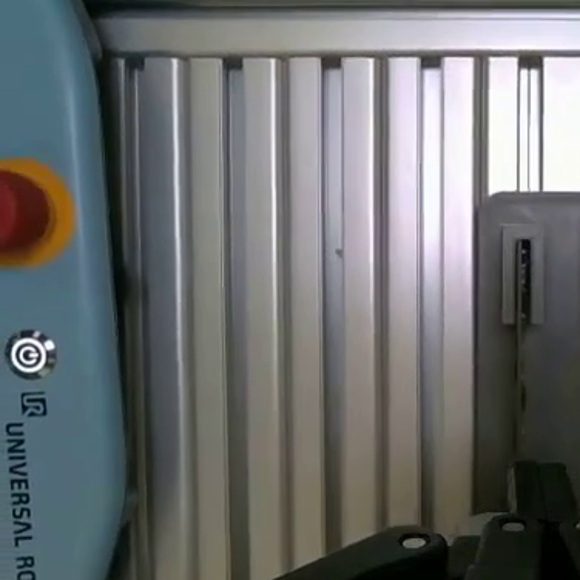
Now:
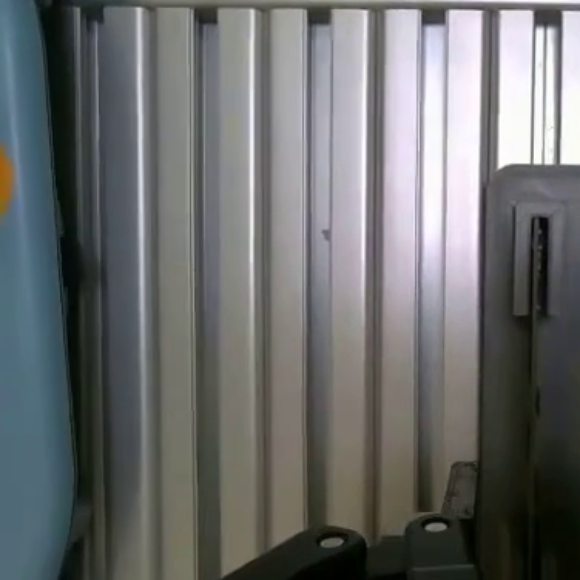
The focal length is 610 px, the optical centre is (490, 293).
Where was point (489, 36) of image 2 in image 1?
[480, 78]
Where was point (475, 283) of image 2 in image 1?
[470, 294]
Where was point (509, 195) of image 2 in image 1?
[498, 219]
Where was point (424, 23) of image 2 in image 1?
[423, 68]
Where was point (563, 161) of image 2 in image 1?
[545, 187]
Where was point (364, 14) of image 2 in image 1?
[371, 62]
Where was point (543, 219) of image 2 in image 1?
[526, 241]
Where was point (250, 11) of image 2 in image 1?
[271, 60]
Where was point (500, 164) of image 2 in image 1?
[490, 190]
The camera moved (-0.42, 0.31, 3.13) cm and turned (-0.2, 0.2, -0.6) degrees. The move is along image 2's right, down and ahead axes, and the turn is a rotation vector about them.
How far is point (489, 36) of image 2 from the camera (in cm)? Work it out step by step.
In image 1: (480, 78)
Lens distortion: small
Corrected for the turn = (480, 78) rotated by (0.2, -0.2, 0.6) degrees = (480, 75)
Shift in y = 75 - 36 = 39 px
Pixels from centre = 75 - 293 = -218 px
Depth = (focal length · move down - pixels from centre · move ahead) / shift = (610 · 0.31 - (-218) · 3.13) / 39 = (189.1 - (-682.34)) / 39 = 871.44 / 39 = 22.3 cm
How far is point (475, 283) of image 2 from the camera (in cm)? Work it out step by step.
In image 1: (470, 294)
Lens distortion: small
Corrected for the turn = (470, 294) rotated by (0.2, -0.2, 0.6) degrees = (468, 292)
Shift in y = 292 - 283 = 9 px, too small to triangulate
Depth by eye ≈ 21.5 cm
